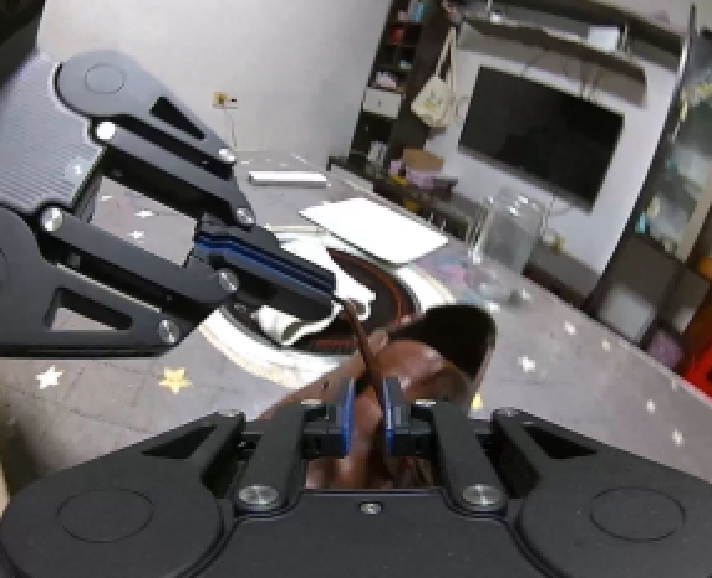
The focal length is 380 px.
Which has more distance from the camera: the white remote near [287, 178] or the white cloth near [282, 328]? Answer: The white remote is farther.
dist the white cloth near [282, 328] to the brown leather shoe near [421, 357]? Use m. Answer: About 0.16 meters.
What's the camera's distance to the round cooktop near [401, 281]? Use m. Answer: It's roughly 0.47 meters from the lens.
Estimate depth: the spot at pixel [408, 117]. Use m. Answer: The camera is 2.42 meters from the spot at pixel [408, 117].
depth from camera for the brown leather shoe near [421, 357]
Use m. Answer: That's 0.20 meters.
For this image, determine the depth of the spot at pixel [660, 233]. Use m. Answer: Depth: 1.42 meters.
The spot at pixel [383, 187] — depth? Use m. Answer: The depth is 2.37 meters.
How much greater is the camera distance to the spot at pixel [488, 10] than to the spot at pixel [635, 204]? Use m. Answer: My estimate is 0.37 meters.
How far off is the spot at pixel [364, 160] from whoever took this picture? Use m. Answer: The depth is 2.64 meters.
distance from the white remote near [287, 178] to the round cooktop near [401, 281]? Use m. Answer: They're about 0.34 meters apart.
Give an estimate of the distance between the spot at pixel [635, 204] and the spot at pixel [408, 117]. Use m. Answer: 1.60 meters or so.
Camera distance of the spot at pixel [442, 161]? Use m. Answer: The spot at pixel [442, 161] sits about 2.54 meters away.
